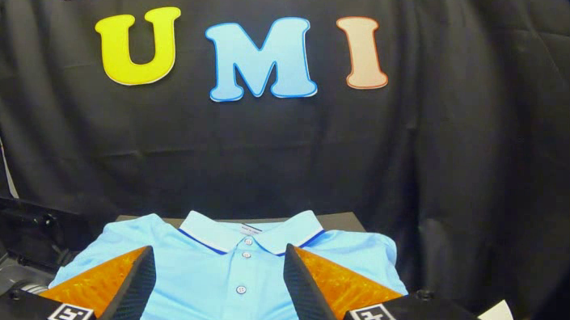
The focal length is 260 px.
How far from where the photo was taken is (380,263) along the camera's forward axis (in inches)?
10.00

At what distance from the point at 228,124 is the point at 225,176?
21.7 centimetres

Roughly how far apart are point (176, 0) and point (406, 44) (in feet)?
2.764

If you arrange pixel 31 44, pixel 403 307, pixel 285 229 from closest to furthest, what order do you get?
pixel 403 307, pixel 285 229, pixel 31 44

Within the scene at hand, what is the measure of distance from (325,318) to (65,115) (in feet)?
3.473

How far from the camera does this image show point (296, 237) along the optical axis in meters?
0.301

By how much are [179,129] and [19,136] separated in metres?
0.667

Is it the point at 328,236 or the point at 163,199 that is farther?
the point at 163,199

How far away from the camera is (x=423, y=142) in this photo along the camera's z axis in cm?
83.0

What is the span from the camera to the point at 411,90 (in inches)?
33.23

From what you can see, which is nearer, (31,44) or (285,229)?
(285,229)

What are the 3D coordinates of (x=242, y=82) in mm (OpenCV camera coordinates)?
(-135, -294, 835)

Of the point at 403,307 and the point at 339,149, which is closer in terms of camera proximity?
the point at 403,307

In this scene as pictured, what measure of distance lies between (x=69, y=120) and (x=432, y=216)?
4.455ft

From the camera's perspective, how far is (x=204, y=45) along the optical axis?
0.785 meters

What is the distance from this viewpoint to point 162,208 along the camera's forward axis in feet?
3.034

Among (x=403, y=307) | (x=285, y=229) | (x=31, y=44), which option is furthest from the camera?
(x=31, y=44)

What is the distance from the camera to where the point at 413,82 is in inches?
32.84

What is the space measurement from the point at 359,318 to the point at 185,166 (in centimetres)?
90.7

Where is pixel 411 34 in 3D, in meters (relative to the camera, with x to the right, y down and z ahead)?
(0.496, -0.503, 0.786)

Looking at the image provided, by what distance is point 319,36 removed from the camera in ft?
2.616

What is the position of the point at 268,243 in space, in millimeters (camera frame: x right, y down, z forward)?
(-16, 111, 292)

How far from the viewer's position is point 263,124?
880 millimetres
